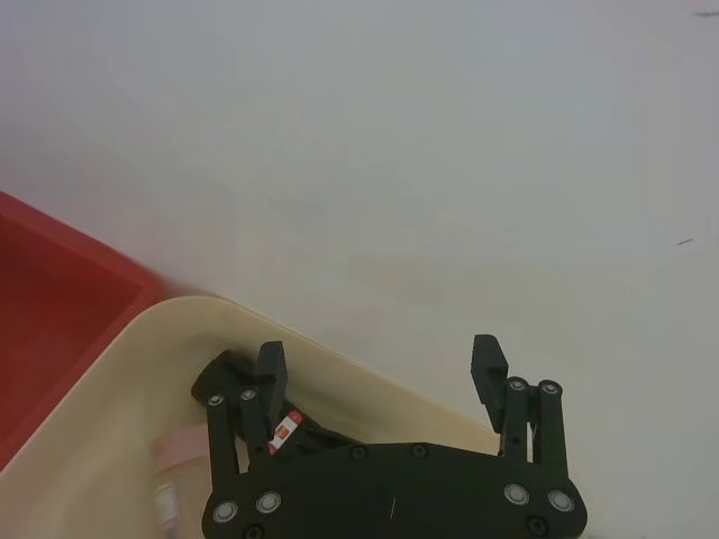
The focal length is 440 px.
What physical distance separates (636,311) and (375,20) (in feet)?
0.572

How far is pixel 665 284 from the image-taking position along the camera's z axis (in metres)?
0.195

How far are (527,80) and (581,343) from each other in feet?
0.463

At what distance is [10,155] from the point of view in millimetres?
282

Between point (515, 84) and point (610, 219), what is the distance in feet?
0.233

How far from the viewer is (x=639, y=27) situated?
13.9cm

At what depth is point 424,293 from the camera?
0.814 ft

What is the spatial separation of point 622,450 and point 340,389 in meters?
0.189

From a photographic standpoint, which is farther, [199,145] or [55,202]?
[55,202]

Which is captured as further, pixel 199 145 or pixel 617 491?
pixel 617 491

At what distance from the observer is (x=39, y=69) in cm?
22.9

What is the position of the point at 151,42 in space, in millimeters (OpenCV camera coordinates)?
(-96, -104, 199)

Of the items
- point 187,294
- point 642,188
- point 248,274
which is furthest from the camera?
point 187,294

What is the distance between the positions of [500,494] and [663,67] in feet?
0.467

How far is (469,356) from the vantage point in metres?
0.269

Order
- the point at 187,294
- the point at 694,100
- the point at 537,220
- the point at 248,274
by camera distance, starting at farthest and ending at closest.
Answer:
the point at 187,294
the point at 248,274
the point at 537,220
the point at 694,100

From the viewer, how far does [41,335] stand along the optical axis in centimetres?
31.4

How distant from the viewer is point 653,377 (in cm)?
22.9

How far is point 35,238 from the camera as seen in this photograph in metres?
0.299

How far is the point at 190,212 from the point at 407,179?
0.140m

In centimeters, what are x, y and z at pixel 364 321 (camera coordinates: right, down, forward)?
(0.2, 3.3, 28.0)

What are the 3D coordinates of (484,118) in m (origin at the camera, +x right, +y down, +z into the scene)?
(0.049, -0.060, 0.174)

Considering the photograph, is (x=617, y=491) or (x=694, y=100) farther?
(x=617, y=491)
